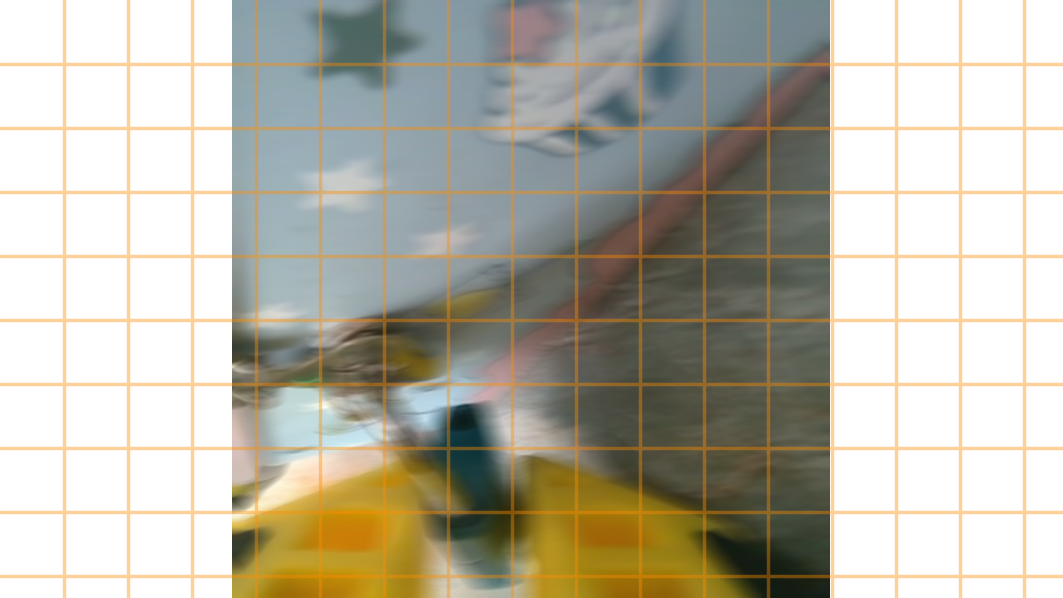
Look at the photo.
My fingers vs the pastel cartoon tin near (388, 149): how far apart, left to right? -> Lining my fingers up with the pastel cartoon tin near (388, 149) takes a sideways move of 0.9 cm to the left.
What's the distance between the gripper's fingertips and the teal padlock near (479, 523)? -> Measured at the fingertips, my distance to the teal padlock near (479, 523) is 1.3 cm.
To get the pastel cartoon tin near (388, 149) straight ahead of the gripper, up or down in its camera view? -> Pointing the TCP at the pastel cartoon tin near (388, 149) means moving it in the image up.
